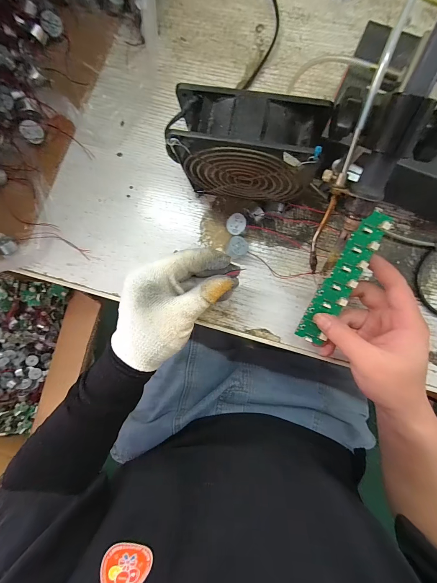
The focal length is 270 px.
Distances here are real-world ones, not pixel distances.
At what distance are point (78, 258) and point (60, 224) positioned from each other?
0.049 metres

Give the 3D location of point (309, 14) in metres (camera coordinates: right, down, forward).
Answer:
(0.107, -0.326, 0.313)

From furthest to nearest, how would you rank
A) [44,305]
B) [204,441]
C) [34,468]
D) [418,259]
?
[44,305] > [204,441] > [418,259] > [34,468]

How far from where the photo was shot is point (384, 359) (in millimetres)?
228

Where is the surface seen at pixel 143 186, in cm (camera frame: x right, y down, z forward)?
(-9.2, -12.8, 32.6)

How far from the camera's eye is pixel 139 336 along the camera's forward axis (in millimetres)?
231

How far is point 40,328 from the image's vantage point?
20.61 inches

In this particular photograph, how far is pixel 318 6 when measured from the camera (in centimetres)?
31.2

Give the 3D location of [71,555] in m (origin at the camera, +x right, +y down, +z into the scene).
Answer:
(-0.116, 0.209, 0.210)

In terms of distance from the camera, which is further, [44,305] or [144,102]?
[44,305]

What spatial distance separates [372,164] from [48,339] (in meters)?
0.619

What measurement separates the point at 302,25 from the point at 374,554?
569mm

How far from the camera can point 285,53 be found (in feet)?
1.027

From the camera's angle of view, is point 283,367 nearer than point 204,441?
No

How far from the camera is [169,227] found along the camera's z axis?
0.323 meters

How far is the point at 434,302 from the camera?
0.294 meters

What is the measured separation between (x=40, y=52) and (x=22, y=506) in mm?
489

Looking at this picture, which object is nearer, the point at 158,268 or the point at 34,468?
the point at 158,268

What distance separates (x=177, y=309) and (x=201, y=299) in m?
0.024

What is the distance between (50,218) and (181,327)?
0.232 metres

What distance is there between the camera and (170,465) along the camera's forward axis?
0.311 metres

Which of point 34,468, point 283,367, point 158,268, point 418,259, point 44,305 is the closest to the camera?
point 158,268

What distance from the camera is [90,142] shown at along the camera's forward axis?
326 mm
